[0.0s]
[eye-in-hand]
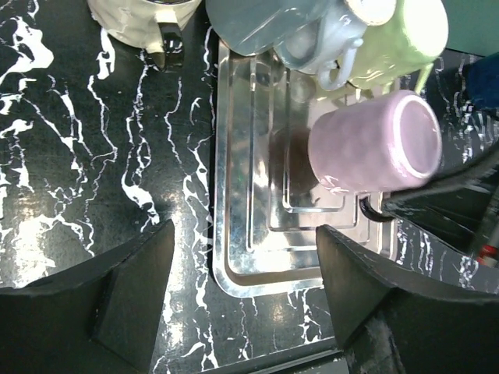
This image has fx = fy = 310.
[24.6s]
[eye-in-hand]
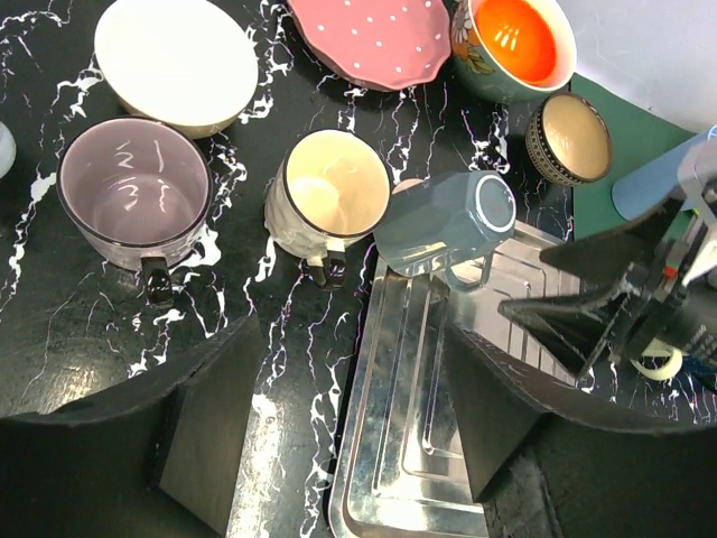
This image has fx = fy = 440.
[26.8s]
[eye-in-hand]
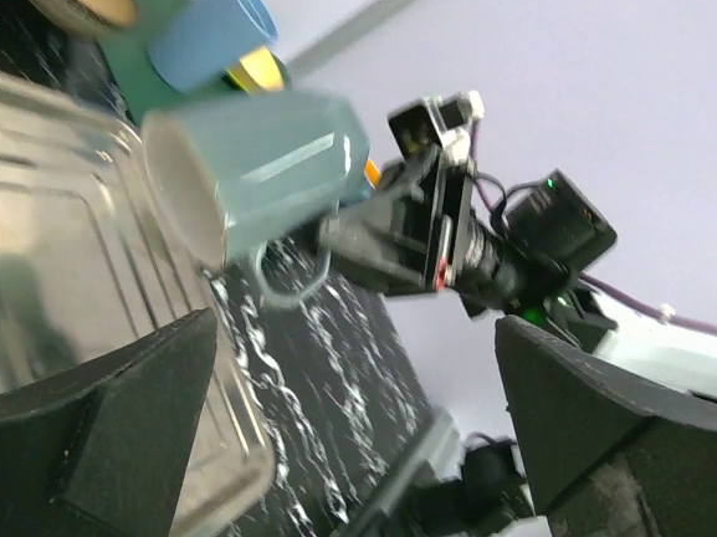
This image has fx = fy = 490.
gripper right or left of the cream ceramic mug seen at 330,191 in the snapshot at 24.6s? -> right
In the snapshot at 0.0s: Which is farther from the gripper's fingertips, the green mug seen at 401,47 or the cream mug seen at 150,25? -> the green mug
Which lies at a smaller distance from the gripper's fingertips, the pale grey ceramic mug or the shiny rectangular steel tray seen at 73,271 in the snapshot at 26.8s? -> the pale grey ceramic mug
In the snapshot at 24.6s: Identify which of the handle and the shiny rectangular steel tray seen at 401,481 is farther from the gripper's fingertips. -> the shiny rectangular steel tray
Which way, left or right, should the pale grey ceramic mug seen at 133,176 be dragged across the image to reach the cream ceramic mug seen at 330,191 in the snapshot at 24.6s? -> right
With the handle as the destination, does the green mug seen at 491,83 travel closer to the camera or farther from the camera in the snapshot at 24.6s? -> closer
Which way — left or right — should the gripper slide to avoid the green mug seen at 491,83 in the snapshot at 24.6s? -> left
